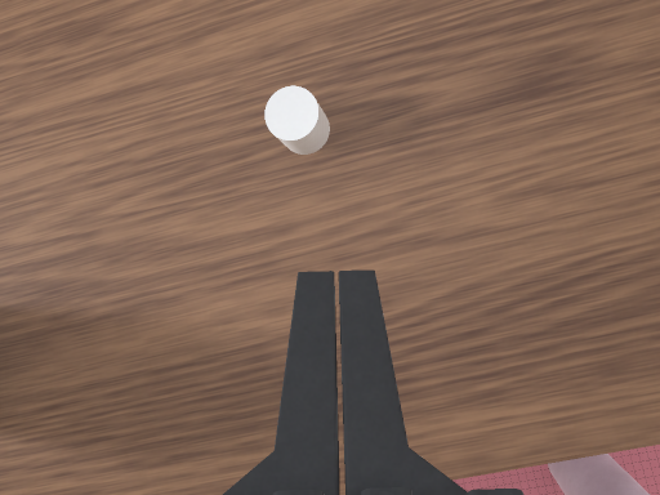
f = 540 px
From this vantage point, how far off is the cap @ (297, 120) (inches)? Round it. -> 8 in
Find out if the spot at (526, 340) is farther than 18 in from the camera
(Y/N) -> N
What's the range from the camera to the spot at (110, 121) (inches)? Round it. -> 9 in
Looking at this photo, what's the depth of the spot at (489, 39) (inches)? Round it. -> 8 in
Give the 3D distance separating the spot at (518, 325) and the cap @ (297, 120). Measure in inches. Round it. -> 4 in
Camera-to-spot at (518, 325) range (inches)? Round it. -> 8 in
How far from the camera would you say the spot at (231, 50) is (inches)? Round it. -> 9 in
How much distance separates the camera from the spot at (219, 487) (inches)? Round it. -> 9 in
